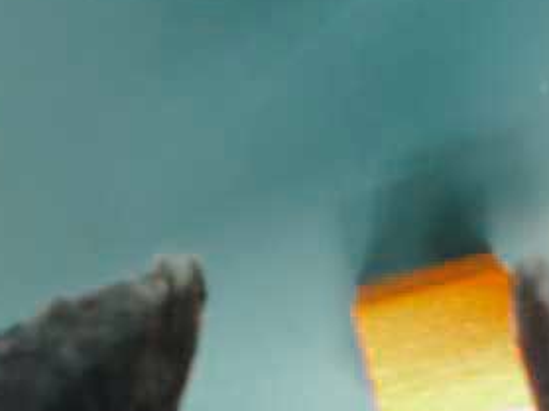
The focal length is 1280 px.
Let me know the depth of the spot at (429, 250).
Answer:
22.3 cm.
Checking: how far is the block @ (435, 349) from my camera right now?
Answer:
20.0 cm.
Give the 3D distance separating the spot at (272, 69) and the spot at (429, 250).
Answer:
4.2 cm.
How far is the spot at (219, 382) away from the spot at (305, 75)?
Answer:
5.6 cm.
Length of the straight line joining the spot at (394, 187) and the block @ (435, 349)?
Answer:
3.5 cm.
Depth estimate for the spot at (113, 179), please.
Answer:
22.7 cm.
